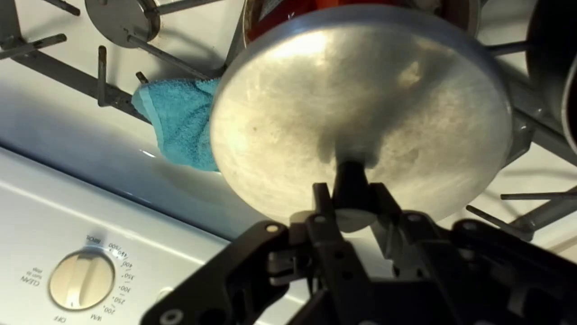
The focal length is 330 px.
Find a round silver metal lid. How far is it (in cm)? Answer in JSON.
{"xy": [360, 104], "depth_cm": 14.4}
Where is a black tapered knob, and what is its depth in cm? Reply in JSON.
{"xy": [350, 178], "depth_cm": 15.8}
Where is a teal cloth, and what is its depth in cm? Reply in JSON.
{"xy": [182, 122], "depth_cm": 35.4}
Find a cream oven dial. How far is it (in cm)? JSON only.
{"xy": [82, 279], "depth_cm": 30.3}
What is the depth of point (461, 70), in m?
0.129
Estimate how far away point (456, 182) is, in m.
0.172
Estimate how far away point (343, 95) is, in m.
0.142
